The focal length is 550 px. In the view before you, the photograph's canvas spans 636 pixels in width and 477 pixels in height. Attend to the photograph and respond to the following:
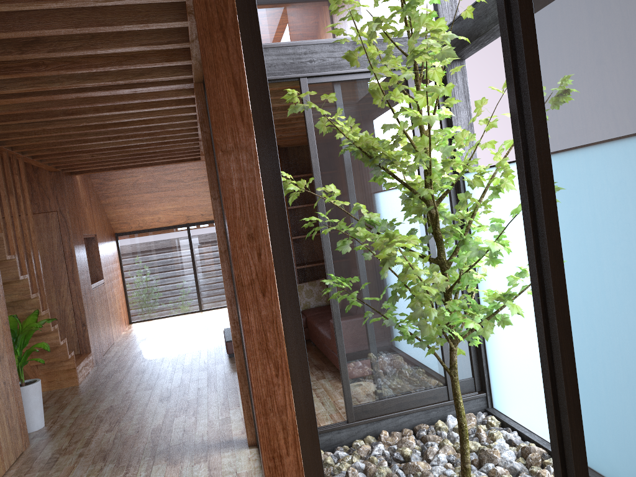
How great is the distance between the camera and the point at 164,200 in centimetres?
879

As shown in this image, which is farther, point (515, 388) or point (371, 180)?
point (515, 388)

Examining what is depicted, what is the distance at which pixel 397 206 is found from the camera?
12.1 feet

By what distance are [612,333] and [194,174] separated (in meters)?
7.44

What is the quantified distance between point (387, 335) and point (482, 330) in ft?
3.73

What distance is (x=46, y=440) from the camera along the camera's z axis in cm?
414

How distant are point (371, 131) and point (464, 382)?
1857 mm

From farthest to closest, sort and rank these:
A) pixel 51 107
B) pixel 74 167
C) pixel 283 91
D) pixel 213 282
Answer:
pixel 213 282, pixel 74 167, pixel 283 91, pixel 51 107

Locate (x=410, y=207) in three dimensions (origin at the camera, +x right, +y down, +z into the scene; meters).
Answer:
(0.45, -0.19, 2.97)

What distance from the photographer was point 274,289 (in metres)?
1.40

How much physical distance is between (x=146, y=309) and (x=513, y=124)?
8740 mm

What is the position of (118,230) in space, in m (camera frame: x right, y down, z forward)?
(-3.49, -0.18, 9.24)

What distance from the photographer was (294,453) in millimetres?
1418

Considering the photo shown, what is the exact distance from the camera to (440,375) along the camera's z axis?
378 centimetres

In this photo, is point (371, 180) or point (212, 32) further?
point (371, 180)

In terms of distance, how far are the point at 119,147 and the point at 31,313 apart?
5.74 ft

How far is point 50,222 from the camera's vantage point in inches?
247

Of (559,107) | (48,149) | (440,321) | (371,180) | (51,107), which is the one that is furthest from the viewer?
(48,149)

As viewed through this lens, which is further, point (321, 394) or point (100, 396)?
point (100, 396)

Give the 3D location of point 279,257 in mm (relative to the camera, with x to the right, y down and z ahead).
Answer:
(-126, 42, 1455)

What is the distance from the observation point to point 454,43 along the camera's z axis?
3.54 m

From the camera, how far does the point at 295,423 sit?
55.8 inches

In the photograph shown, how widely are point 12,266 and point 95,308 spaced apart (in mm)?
2690
